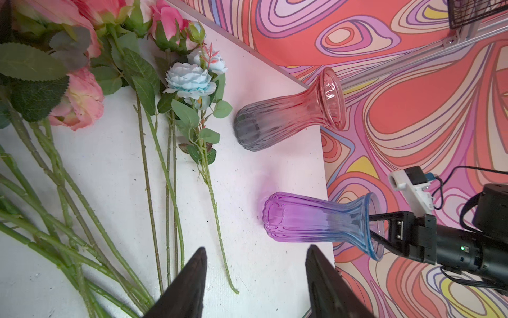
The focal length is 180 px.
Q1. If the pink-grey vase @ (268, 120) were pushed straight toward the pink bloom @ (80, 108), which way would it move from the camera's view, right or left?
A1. left

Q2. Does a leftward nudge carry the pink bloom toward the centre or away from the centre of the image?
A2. away from the centre

